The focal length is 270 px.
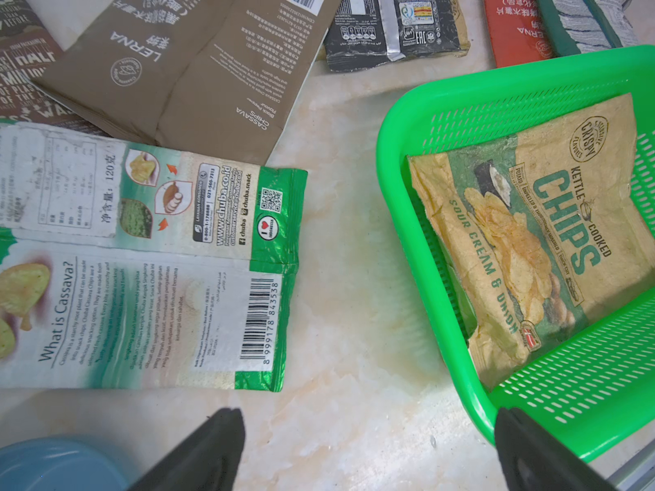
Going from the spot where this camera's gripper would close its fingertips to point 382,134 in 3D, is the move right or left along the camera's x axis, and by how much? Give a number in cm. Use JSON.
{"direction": "right", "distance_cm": 2.8}

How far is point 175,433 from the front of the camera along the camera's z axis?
218 millimetres

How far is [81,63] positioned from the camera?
253 millimetres

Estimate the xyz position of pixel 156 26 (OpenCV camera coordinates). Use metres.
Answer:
(-0.143, -0.175, 0.262)

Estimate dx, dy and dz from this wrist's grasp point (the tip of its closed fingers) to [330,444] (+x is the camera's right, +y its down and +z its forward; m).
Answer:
(-0.008, 0.100, 0.130)

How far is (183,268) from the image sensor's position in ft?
0.768

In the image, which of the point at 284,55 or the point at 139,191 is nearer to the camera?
the point at 139,191

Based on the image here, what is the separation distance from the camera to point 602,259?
10.75 inches

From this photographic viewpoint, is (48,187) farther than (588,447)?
Yes

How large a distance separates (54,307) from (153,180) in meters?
0.108

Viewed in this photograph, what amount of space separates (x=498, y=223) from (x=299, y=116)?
22.1 centimetres

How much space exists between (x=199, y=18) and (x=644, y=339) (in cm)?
48.1

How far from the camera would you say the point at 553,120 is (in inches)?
10.35

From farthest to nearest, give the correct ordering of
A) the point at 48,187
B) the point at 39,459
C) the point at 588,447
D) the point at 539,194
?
the point at 539,194 → the point at 48,187 → the point at 39,459 → the point at 588,447

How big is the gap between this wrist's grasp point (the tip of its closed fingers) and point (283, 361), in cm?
14.9

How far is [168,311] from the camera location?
0.230 meters

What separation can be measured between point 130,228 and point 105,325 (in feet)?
0.228

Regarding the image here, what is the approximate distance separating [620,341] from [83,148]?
474 mm

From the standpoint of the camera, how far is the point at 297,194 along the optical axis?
25.2 cm

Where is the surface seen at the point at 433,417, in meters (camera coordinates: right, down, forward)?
(0.096, 0.145, 0.232)

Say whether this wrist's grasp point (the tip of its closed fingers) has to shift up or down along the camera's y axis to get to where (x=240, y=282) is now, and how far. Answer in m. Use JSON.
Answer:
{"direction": "up", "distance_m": 0.025}

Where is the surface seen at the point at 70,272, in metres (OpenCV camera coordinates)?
(-0.184, 0.019, 0.222)

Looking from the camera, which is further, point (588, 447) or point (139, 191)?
point (139, 191)

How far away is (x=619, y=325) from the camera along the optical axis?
23.9 centimetres

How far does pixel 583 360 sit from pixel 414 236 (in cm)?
19.9

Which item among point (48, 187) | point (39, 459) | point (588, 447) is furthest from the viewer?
point (48, 187)

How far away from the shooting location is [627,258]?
0.910 ft
